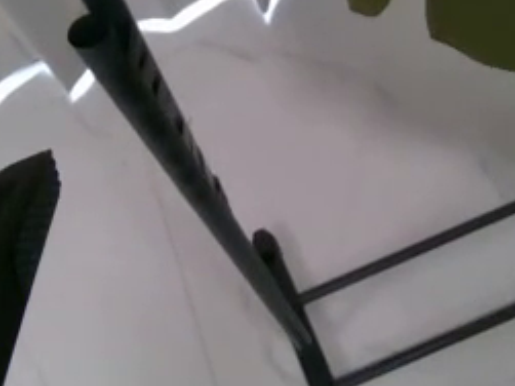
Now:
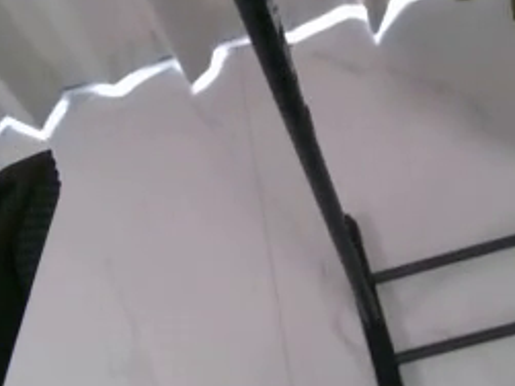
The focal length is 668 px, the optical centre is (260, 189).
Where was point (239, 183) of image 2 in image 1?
[138, 203]
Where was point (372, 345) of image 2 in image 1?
[308, 374]
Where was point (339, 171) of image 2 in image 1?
[247, 178]
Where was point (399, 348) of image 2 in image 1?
[338, 373]
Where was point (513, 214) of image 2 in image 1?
[436, 208]
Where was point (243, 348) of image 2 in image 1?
out of view
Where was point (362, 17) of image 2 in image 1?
out of view
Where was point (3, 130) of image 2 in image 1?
out of view
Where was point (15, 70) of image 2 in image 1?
out of view
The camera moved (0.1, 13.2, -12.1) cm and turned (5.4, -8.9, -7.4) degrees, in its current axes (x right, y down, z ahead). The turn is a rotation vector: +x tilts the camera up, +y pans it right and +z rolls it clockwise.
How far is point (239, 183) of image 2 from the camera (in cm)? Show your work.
Same point in image 1: (138, 203)
Lens distortion: small
With the camera's turn undone = (138, 203) rotated by (-5.4, 8.9, 7.4) degrees = (238, 256)
Disparity in y = 256 - 183 = 73 px
Pixels from centre = 256 - 189 = 67 px
Depth = (focal length * move down - pixels from centre * move ahead) / disparity = (668 * 13.2 - 67 * (-12.1)) / 73 = (8817.6 - (-810.7)) / 73 = 9628.3 / 73 = 131.9 cm
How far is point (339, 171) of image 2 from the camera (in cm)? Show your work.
Same point in image 1: (247, 178)
Lens distortion: small
With the camera's turn undone = (247, 178) rotated by (-5.4, 8.9, 7.4) degrees = (349, 246)
Disparity in y = 246 - 171 = 75 px
Pixels from centre = 246 - 189 = 57 px
Depth = (focal length * move down - pixels from centre * move ahead) / disparity = (668 * 13.2 - 57 * (-12.1)) / 75 = (8817.6 - (-689.7)) / 75 = 9507.3 / 75 = 126.8 cm
